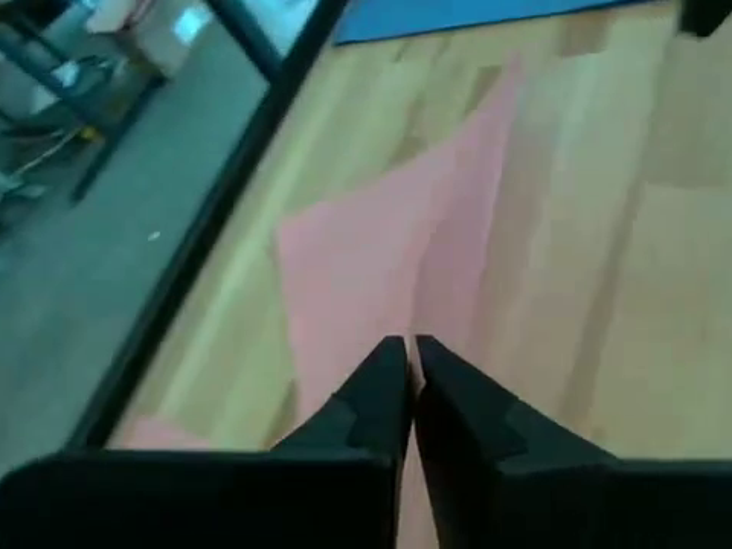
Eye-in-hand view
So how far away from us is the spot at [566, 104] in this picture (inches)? It's 13.2 inches away.
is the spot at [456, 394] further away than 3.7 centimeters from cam yes
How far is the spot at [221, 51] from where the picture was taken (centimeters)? I'd estimate 257.7 centimeters.
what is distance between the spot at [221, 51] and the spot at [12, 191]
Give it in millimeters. Estimated: 1432 millimeters.
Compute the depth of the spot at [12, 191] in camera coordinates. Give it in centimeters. I'd say 273.8 centimeters.
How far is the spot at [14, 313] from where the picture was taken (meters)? 2.185 meters or so.
